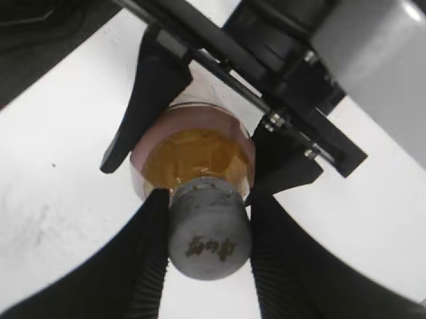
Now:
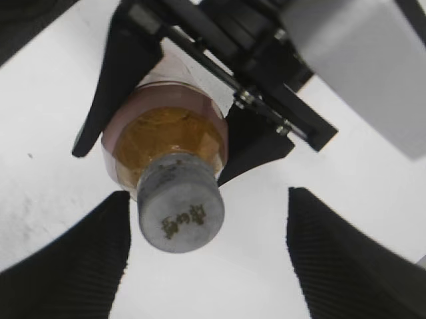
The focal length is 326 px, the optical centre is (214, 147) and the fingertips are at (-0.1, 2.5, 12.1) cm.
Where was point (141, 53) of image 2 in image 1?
[170, 76]
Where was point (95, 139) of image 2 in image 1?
[124, 156]
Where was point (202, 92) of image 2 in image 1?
[230, 114]
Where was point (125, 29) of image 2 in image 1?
[153, 55]
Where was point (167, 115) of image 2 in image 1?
[196, 136]
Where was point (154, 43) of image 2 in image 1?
[182, 66]
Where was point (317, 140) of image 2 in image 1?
[345, 165]
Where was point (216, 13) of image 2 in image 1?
[243, 37]
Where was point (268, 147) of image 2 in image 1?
[296, 171]
